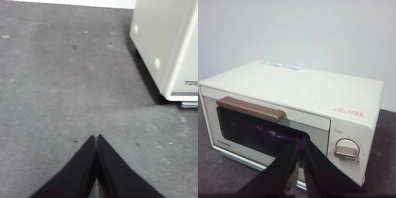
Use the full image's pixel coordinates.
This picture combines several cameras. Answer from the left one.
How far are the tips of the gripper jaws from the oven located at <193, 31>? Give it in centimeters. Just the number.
18.7
